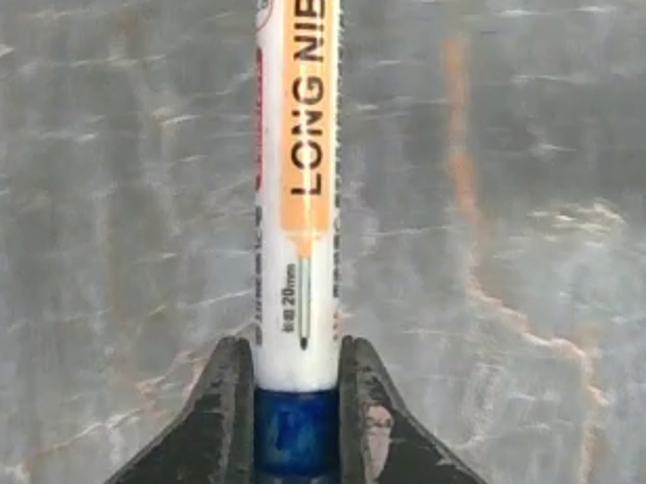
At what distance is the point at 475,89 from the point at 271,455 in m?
0.172

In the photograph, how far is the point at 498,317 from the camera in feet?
0.917

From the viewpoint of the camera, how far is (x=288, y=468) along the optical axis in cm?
11.4

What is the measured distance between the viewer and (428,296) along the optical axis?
10.98 inches

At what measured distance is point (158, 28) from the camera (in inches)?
10.28

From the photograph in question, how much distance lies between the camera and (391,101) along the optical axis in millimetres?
264

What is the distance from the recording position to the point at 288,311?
113mm

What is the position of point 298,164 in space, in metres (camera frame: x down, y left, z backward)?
(-0.009, 0.003, -0.108)

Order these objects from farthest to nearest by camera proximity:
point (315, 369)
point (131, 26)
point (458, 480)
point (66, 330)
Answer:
point (66, 330) > point (131, 26) > point (315, 369) > point (458, 480)

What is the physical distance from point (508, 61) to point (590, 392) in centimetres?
10.7

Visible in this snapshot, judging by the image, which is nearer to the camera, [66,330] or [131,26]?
[131,26]

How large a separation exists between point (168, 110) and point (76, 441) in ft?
0.373

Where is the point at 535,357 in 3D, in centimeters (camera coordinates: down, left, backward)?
(3.6, -6.6, -28.2)

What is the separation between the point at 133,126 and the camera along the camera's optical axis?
0.882 ft

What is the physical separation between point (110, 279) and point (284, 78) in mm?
188

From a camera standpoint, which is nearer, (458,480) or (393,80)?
(458,480)

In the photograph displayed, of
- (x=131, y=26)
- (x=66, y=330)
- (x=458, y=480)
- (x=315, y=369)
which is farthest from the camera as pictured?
(x=66, y=330)

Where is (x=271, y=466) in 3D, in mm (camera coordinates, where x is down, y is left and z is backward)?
(28, 7, -114)

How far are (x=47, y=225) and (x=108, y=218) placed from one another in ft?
0.063

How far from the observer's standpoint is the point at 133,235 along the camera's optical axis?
0.277 m

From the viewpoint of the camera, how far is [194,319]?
28.3 centimetres

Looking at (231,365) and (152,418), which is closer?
(231,365)
